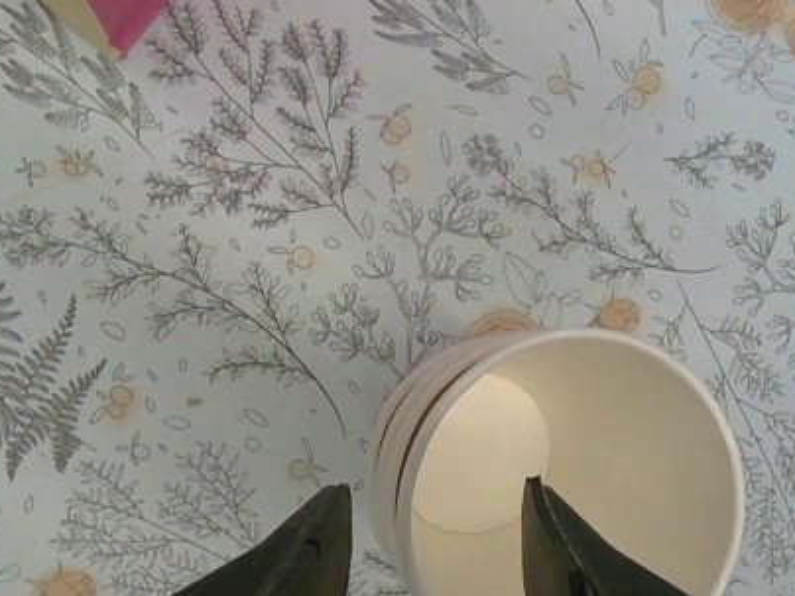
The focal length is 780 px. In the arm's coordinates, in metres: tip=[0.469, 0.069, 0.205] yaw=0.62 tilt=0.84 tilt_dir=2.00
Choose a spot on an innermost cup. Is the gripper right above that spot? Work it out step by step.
Innermost cup: pixel (489, 443)
Where the gripper would land: (406, 473)
Offset right in the picture ≈ 0.056 m
Offset up in the picture ≈ -0.006 m, ignoring height (the point only appears above the landing spot because of the viewpoint)
Picture right, in the arm's axes = (cos(yaw), sin(yaw)) = (cos(0.62), sin(0.62)) = (0.814, 0.581)
Picture up, in the arm's axes = (-sin(yaw), cos(yaw)) = (-0.581, 0.814)
Move = offset right × picture right + offset up × picture up = 0.056 × (0.814, 0.581) + (-0.006) × (-0.581, 0.814) = (0.049, 0.028) m
New position = tip + move = (0.469, 0.069) + (0.049, 0.028) = (0.518, 0.097) m
Distance to move = √(0.049² + 0.028²) = 0.056 m
Lined up (within 0.02 m)? 0.056 ≥ 0.02, so no
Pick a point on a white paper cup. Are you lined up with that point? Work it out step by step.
White paper cup: pixel (457, 490)
Where the gripper would land: (406, 473)
Offset right in the picture ≈ 0.042 m
Offset up in the picture ≈ -0.026 m
Picture right, in the arm's axes = (cos(yaw), sin(yaw)) = (cos(0.62), sin(0.62)) = (0.814, 0.581)
Picture up, in the arm's axes = (-sin(yaw), cos(yaw)) = (-0.581, 0.814)
Move = offset right × picture right + offset up × picture up = 0.042 × (0.814, 0.581) + (-0.026) × (-0.581, 0.814) = (0.049, 0.003) m
New position = tip + move = (0.469, 0.069) + (0.049, 0.003) = (0.518, 0.072) m
Distance to move = √(0.049² + 0.003²) = 0.049 m
Lined up (within 0.02 m)? 0.049 ≥ 0.02, so no
